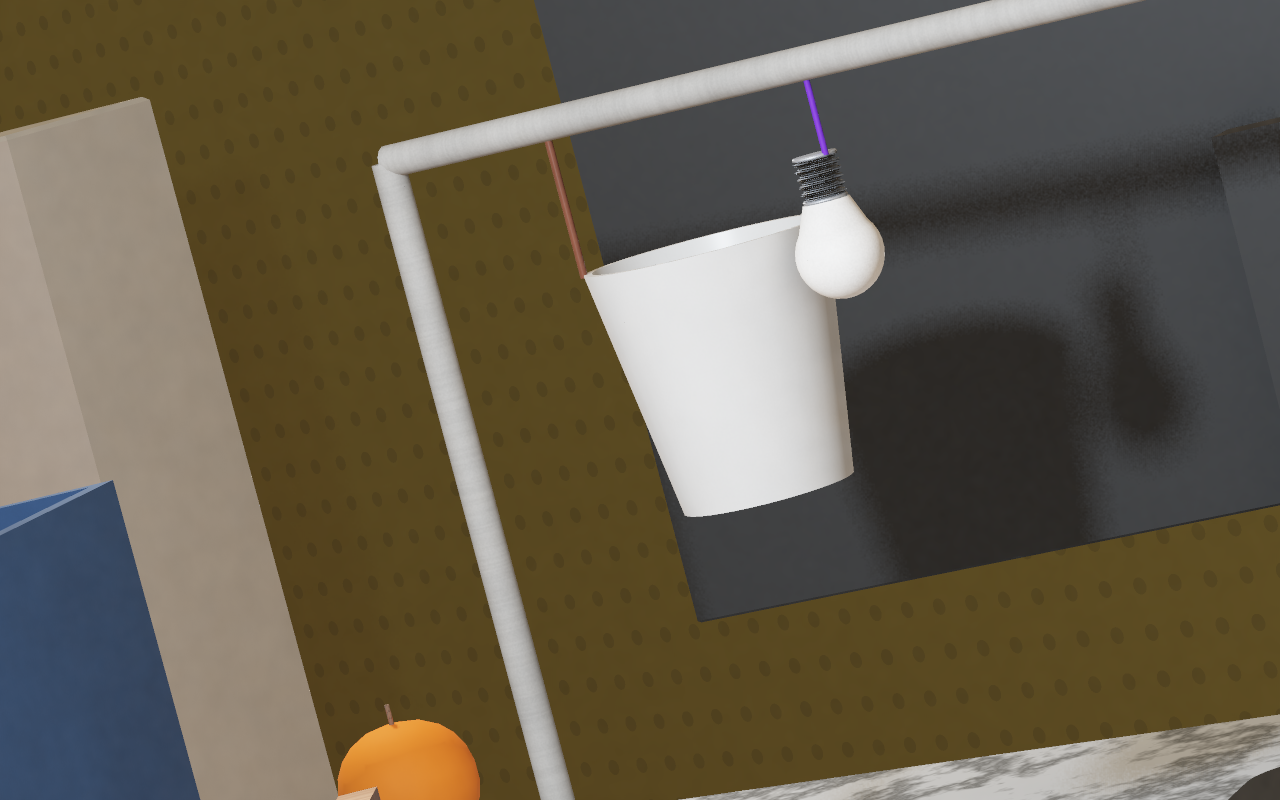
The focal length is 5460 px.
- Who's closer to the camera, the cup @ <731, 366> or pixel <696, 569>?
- The cup @ <731, 366>
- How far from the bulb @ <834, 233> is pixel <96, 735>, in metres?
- 0.73 m
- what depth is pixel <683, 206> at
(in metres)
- 2.23 m
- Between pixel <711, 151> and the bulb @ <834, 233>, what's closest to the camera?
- The bulb @ <834, 233>
